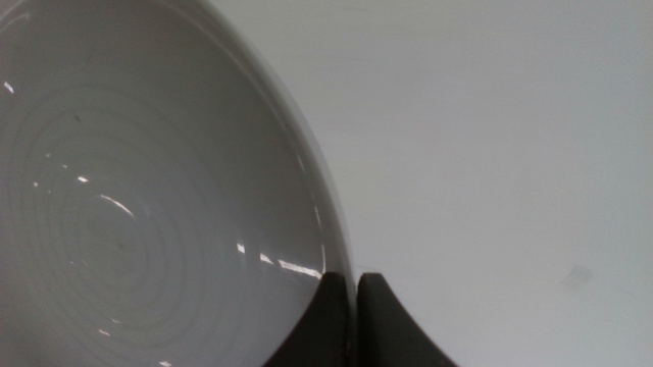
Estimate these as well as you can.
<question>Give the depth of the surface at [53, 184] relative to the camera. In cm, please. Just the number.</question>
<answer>16.6</answer>
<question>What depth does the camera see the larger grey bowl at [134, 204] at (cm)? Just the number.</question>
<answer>16.1</answer>
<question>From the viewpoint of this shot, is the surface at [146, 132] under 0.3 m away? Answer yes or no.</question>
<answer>Yes</answer>
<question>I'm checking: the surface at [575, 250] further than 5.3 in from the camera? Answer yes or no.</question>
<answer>Yes</answer>
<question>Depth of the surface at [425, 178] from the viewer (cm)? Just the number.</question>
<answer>27.8</answer>
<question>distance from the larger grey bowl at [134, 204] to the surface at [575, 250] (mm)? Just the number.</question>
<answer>237</answer>
